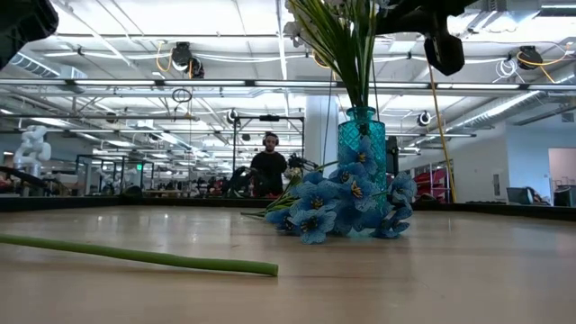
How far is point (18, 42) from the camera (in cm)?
48.2
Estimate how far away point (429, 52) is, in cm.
40.5
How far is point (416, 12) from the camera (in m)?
0.347
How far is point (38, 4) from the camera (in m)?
0.494
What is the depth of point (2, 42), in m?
0.448
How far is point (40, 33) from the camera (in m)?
0.517
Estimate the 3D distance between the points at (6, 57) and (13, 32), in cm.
4.4
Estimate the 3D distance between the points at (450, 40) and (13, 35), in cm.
65.0
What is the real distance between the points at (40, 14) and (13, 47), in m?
0.084
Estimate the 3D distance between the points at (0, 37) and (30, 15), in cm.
7.1
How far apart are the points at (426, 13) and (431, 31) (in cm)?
2.1
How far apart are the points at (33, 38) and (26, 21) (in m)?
0.029
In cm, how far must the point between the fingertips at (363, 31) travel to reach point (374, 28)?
1.6
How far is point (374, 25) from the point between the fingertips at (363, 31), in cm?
1.7
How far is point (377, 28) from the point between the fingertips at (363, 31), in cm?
1.9
